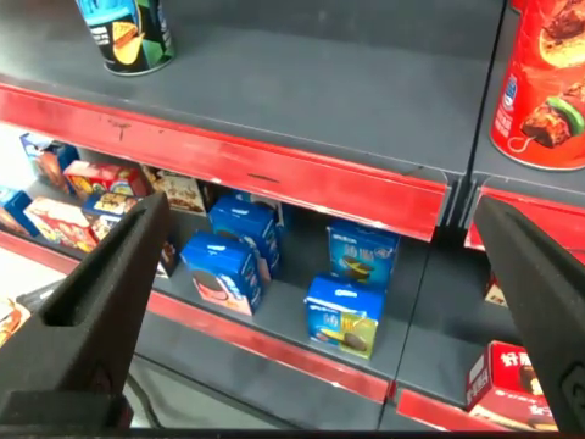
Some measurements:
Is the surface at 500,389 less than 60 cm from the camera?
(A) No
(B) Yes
B
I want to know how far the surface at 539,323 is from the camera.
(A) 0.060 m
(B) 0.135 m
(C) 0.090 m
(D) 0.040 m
C
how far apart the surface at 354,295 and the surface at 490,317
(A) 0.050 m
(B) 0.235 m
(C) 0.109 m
B
